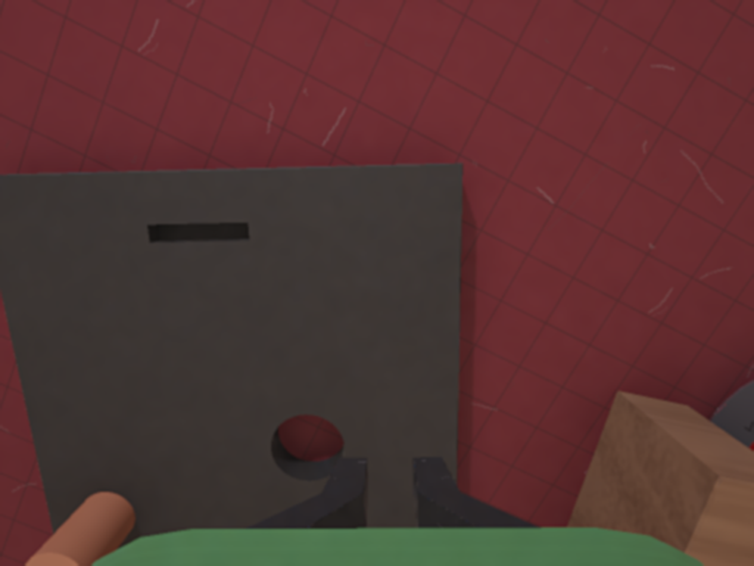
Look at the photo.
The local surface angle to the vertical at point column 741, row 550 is 90°.
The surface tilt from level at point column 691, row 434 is 90°.
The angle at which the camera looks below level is 78°.
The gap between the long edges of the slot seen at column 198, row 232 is 0.7 cm.
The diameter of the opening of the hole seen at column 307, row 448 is 3.2 cm.
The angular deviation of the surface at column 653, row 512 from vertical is 0°.
